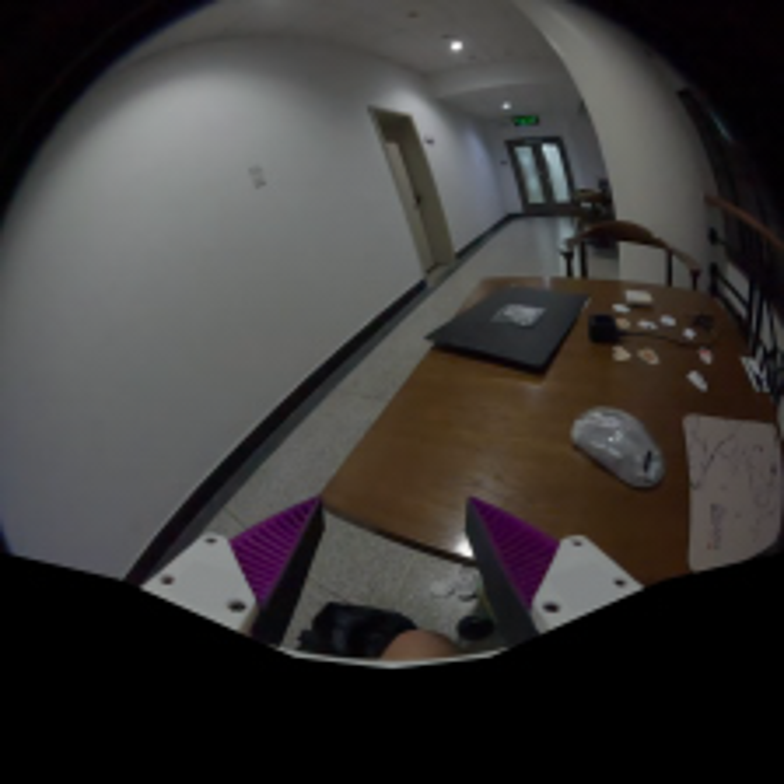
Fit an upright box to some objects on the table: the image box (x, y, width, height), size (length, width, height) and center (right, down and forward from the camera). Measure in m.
clear plastic bag: [570, 410, 95, 76]; [0.120, 0.065, 0.032]; [0.241, 0.059, 0.249] m

